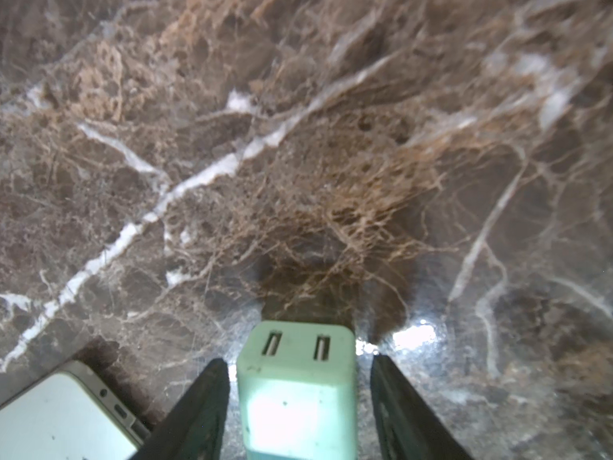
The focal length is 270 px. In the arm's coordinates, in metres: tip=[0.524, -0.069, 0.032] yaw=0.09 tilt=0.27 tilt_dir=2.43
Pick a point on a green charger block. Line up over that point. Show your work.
Green charger block: pixel (297, 396)
Where the gripper would land: (300, 371)
Offset right in the image ≈ 0.001 m
Offset up in the image ≈ 0.003 m
Image right, in the arm's axes = (cos(yaw), sin(yaw)) = (cos(0.09), sin(0.09)) = (0.996, 0.090)
Image up, in the arm's axes = (-sin(yaw), cos(yaw)) = (-0.090, 0.996)
Move = offset right · image right + offset up · image up = 0.001 · (0.996, 0.090) + 0.003 · (-0.090, 0.996) = (0.001, 0.003) m
New position = tip + move = (0.524, -0.069) + (0.001, 0.003) = (0.525, -0.066) m
Distance to move = √(0.001² + 0.003²) = 0.003 m
Lined up to begin with (within 0.02 m)? 0.003 < 0.02, so yes
